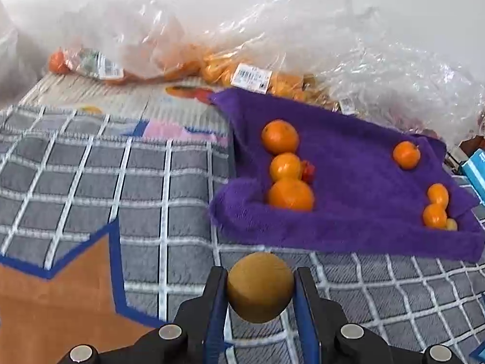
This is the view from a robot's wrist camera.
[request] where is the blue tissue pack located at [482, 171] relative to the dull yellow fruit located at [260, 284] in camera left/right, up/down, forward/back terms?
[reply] 16.0 in to the right, 3.3 in up and 12.7 in forward
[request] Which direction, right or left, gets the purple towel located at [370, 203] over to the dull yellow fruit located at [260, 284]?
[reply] left
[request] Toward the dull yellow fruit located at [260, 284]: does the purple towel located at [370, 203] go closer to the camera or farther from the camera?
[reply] closer
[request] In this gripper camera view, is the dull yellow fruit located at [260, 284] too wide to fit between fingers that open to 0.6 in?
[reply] yes
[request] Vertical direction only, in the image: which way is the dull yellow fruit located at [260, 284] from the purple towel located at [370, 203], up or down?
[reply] down
